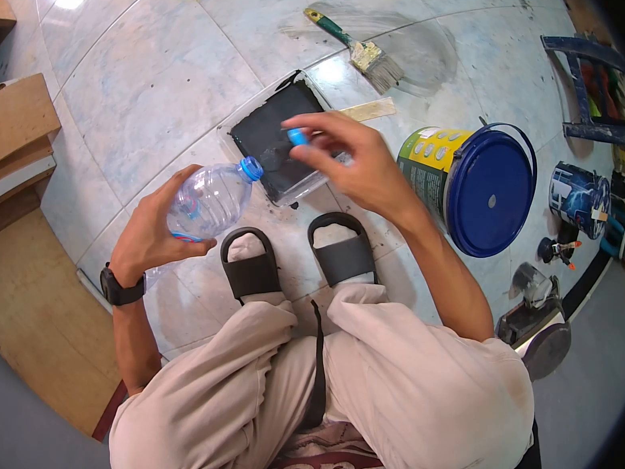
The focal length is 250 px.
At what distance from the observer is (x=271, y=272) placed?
474mm

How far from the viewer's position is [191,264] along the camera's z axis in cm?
49.1

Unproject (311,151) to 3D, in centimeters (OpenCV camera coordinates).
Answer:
(0.0, -8.6, 24.9)

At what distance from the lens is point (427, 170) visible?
0.33 m

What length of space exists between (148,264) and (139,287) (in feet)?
0.13

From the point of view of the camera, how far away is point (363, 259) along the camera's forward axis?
0.47 meters

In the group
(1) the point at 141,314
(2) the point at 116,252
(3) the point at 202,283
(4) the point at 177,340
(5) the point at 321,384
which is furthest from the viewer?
(4) the point at 177,340

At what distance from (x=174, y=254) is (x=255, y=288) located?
0.23 meters

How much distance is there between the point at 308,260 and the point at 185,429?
0.40 metres

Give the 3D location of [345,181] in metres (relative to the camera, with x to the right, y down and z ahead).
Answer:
(0.034, -0.053, 0.243)

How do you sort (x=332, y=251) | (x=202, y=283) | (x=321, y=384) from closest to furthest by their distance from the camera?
1. (x=321, y=384)
2. (x=332, y=251)
3. (x=202, y=283)

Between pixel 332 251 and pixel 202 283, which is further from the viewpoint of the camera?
pixel 202 283

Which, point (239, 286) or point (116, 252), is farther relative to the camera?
point (239, 286)

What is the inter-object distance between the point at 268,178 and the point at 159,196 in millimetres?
195

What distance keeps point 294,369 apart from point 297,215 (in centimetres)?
27.4

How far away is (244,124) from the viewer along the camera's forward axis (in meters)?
0.37

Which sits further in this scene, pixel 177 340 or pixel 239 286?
pixel 177 340

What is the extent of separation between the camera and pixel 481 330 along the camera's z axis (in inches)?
10.01

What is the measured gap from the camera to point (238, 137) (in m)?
0.37

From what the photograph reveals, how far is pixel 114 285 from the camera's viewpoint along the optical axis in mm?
225

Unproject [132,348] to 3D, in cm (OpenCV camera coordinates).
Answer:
(-24.7, 16.2, 25.2)

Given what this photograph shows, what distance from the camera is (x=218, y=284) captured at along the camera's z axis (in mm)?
520

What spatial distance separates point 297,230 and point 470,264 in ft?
1.50
